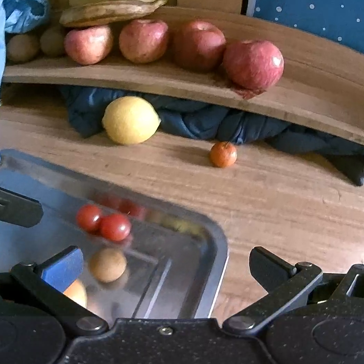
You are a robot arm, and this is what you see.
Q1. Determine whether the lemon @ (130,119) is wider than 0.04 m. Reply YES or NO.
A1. YES.

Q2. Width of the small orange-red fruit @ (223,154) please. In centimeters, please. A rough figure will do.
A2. 3 cm.

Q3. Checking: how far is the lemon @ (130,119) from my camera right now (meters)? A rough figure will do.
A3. 0.27 m.

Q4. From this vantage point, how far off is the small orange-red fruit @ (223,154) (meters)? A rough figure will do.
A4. 0.27 m.

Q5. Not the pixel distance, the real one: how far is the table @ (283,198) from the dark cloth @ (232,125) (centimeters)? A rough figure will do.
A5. 11 cm.

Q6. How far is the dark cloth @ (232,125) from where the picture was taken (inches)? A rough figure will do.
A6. 12 in.

